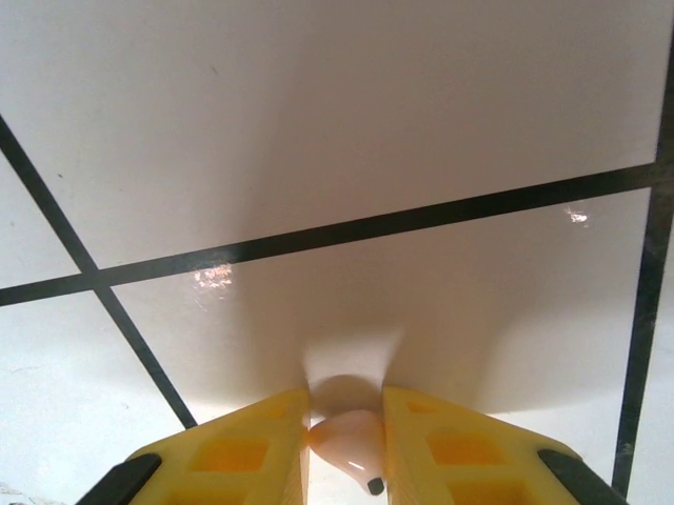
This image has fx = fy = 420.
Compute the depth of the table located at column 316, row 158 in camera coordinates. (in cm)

6.4cm

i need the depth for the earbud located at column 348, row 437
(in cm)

8.4cm

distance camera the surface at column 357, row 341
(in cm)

8.3cm

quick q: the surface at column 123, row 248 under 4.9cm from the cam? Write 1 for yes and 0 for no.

0

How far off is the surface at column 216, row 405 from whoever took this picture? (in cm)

9.7cm

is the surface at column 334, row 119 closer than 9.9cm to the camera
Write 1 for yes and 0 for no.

1

